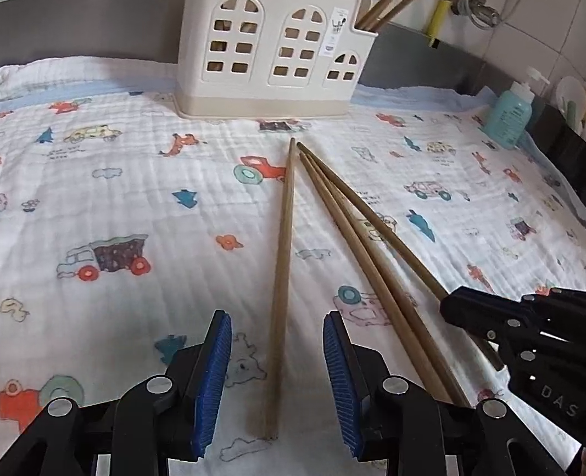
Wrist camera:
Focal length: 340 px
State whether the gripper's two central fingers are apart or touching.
The two central fingers are apart.
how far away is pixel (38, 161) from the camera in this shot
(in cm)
19.7 cm
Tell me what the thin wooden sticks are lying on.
The thin wooden sticks are lying on a white cloth printed with small vehicles.
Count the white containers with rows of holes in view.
There is one white container with rows of holes.
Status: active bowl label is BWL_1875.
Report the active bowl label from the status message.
BWL_1875
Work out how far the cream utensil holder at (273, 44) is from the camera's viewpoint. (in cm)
26.1 cm
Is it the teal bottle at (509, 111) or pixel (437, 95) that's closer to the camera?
the teal bottle at (509, 111)
